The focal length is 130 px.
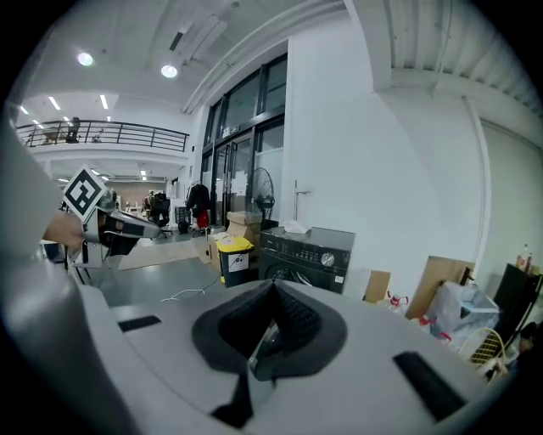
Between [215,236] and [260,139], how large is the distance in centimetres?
206.8

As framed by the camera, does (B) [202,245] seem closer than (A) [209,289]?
No

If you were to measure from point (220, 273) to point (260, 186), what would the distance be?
164.7 centimetres

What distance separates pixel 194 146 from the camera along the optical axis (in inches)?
146.96

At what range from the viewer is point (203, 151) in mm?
3829

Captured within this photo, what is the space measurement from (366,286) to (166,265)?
2.68 meters

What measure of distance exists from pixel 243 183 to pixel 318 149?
1.74m

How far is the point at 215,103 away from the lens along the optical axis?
3.56m

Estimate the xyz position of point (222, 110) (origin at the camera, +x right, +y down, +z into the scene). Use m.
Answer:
(-1.653, -3.432, 3.237)

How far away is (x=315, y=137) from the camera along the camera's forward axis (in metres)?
1.34

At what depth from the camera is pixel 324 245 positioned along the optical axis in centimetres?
63.0

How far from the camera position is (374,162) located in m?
1.00

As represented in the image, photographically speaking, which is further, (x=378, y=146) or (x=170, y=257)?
(x=170, y=257)

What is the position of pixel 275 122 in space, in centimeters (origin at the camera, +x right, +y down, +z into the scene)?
(1.9, -176.4, 208.2)

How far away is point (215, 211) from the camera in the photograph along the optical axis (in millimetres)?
3463

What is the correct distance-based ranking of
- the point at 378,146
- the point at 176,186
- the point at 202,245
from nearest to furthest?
the point at 378,146 < the point at 202,245 < the point at 176,186

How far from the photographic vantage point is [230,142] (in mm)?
2857
